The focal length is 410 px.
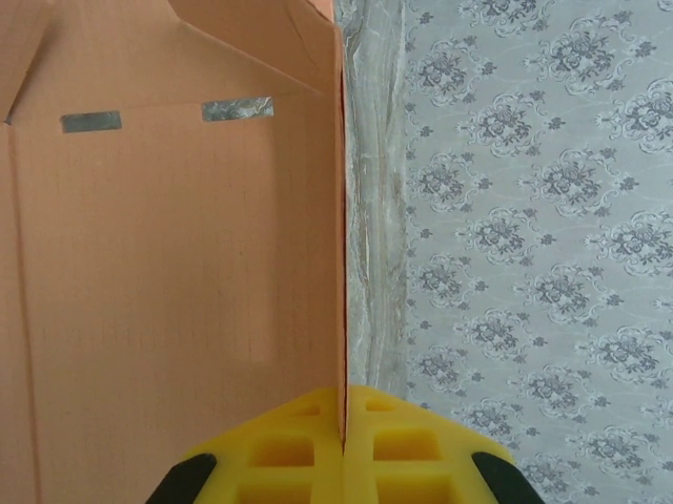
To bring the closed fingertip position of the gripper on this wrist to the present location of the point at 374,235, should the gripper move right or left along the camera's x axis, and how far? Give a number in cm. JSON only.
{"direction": "right", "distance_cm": 3.4}

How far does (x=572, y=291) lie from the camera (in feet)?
1.402

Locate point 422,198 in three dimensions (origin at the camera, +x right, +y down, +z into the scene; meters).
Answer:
(0.098, -0.062, 0.476)

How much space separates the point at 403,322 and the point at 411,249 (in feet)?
0.290

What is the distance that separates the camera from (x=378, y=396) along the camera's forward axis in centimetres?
8.4

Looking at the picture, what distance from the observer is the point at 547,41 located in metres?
0.386

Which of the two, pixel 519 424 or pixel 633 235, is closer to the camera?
pixel 633 235

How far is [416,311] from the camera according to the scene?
1.681ft

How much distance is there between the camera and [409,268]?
1.643ft

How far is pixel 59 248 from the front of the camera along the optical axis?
0.137 m

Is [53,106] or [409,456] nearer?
[409,456]

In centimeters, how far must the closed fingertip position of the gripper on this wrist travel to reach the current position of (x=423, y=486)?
3.6

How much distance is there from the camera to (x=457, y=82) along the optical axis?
0.429m

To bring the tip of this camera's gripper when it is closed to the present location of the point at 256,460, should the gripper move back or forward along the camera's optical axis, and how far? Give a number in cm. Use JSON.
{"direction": "back", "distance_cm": 2.5}

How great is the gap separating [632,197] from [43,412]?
1.524 ft

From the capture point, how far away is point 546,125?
40.2cm

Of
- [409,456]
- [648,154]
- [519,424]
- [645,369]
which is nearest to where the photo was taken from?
[409,456]

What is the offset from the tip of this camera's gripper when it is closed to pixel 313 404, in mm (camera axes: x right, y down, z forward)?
(-6, -5, -11)

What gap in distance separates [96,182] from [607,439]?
53.9cm

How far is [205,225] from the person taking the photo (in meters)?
0.135

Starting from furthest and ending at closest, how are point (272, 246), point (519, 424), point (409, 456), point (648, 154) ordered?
1. point (519, 424)
2. point (648, 154)
3. point (272, 246)
4. point (409, 456)

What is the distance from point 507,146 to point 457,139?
0.168ft

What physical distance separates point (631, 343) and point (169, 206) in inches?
18.24

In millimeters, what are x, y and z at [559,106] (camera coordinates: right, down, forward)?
(215, -141, 394)

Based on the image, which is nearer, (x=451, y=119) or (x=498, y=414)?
(x=451, y=119)

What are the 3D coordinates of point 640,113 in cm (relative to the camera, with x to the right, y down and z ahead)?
(27.4, -12.5, 36.7)

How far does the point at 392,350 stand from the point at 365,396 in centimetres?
37.9
